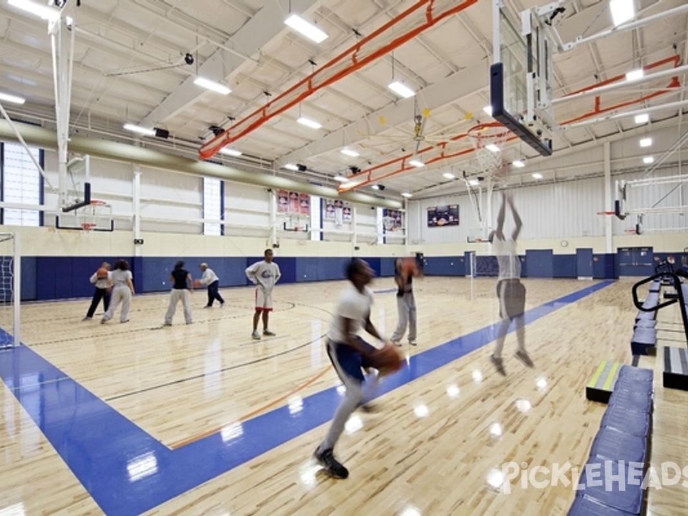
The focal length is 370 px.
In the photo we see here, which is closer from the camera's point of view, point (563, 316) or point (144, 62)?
point (563, 316)

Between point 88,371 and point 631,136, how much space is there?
25.4 metres

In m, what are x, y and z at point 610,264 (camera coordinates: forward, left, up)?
(21.61, -15.46, -0.35)

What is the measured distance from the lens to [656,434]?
312cm

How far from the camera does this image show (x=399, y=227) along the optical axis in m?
30.5

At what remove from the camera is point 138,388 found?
447 centimetres

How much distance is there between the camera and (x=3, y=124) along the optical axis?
11459 millimetres

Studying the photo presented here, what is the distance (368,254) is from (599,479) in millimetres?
25519

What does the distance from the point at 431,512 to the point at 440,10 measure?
10404 mm

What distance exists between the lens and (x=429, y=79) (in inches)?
517

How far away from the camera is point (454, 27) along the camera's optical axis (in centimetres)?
1031

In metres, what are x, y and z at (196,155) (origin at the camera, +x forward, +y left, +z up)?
(18.53, 7.30, 5.05)

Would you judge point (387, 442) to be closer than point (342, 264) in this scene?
Yes

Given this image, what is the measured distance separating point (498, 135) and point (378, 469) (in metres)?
12.5

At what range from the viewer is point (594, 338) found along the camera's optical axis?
6676 millimetres

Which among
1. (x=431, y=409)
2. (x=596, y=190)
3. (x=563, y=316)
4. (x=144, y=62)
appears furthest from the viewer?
(x=596, y=190)

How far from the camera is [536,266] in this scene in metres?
24.7

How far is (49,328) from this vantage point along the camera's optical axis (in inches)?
332

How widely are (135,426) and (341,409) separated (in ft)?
6.85

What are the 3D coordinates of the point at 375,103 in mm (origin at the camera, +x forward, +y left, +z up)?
(14643, -1237, 6047)

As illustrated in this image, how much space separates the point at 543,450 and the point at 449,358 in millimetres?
2670

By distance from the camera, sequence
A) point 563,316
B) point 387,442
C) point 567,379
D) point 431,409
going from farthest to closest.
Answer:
point 563,316 → point 567,379 → point 431,409 → point 387,442

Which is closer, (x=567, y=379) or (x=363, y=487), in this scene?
(x=363, y=487)
